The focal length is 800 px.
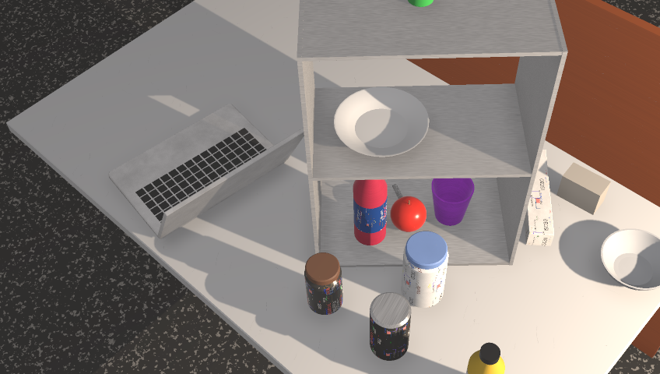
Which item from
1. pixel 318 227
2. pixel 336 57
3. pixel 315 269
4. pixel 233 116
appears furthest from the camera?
pixel 233 116

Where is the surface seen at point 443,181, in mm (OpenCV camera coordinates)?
(212, -11, 1500)

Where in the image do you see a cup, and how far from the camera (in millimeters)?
(452, 194), 1526 millimeters

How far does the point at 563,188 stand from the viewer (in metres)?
1.532

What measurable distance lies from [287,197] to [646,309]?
0.687 metres

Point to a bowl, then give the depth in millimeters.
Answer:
(633, 259), 1456 millimeters

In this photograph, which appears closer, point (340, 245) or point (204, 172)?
point (340, 245)

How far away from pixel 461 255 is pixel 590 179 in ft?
0.929

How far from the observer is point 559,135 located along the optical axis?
184.6 centimetres

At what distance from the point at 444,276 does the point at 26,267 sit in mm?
1483

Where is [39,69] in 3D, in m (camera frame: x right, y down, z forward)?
(-1.047, -0.422, 2.892)

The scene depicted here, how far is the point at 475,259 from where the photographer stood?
1.466m

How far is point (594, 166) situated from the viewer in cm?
182.5

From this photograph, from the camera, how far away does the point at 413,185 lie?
1.577 metres

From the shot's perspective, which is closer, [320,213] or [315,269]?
[315,269]

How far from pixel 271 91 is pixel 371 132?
19.67 inches

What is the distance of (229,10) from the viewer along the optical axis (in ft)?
6.354

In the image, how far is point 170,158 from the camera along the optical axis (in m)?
1.637

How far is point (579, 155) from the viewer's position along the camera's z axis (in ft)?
6.029
